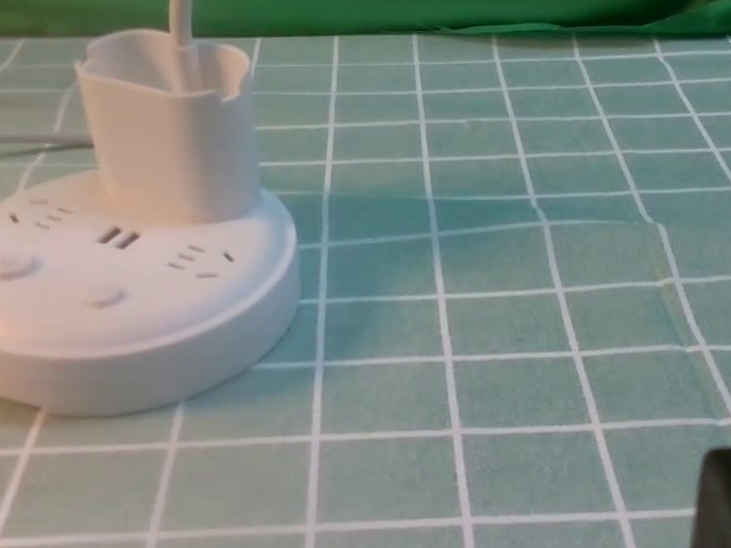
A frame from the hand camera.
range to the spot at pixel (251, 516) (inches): 12.9
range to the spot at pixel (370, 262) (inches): 17.3
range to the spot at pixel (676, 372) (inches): 14.8
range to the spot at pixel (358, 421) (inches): 14.2
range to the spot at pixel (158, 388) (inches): 14.3
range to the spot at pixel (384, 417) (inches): 14.2
